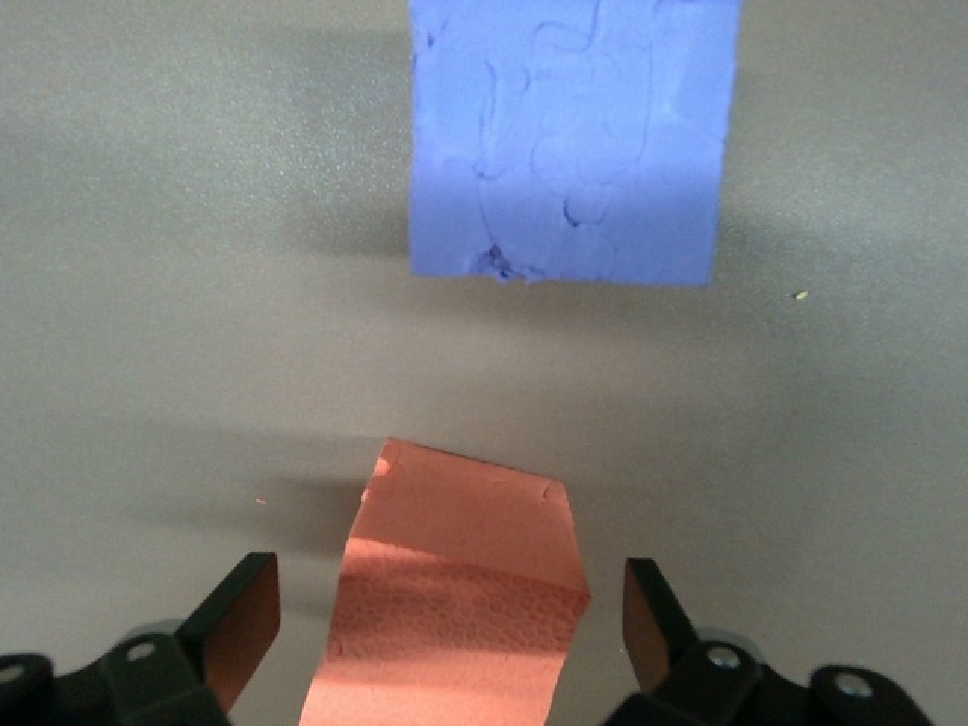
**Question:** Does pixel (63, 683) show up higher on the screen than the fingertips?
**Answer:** No.

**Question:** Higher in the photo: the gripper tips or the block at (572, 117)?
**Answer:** The block at (572, 117) is higher in the photo.

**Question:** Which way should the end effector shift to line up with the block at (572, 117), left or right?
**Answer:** Looks like right.

